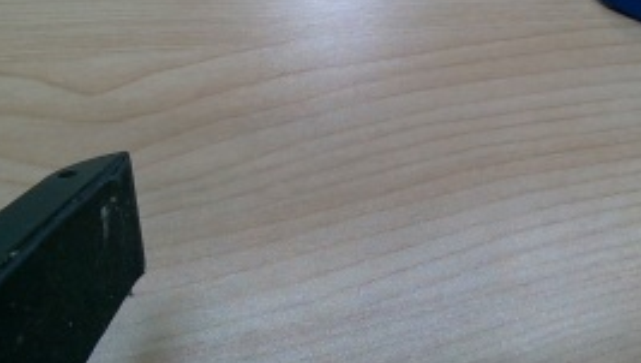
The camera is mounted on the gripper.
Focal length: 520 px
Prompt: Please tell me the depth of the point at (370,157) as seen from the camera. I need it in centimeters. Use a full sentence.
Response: The point at (370,157) has a depth from the camera of 13.9 centimeters.

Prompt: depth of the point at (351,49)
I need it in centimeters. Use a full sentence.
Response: The point at (351,49) lies at roughly 16.2 centimeters from the camera.

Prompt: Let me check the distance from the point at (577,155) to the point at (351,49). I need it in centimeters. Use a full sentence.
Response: The Euclidean distance from the point at (577,155) to the point at (351,49) measures 7.4 centimeters.

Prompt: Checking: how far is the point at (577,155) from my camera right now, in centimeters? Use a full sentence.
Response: The point at (577,155) has a depth from the camera of 14.6 centimeters.

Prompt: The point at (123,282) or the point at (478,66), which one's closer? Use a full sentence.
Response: Comparing the point at (478,66) with the point at (123,282), the nearer to the camera is the point at (123,282).

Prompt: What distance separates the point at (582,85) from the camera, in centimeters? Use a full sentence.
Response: The point at (582,85) lies at roughly 16.3 centimeters from the camera.

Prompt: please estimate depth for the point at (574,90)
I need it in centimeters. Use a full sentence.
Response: In camera coordinates, the point at (574,90) has a depth of 16.2 centimeters.

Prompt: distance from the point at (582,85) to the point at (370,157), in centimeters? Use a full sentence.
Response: As the crow flies, the point at (582,85) to the point at (370,157) is 7.9 centimeters.

